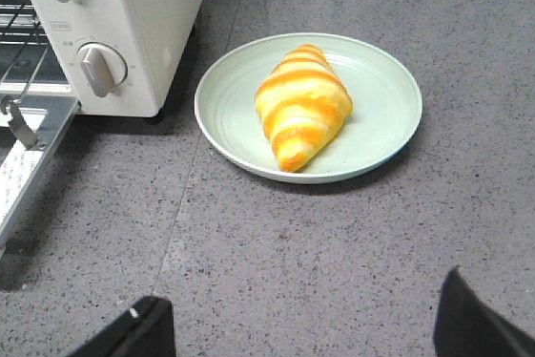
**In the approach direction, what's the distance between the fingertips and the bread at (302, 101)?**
28.3 centimeters

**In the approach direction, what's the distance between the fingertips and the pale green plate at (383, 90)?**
35.0 centimeters

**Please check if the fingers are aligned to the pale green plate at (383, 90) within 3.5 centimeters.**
No

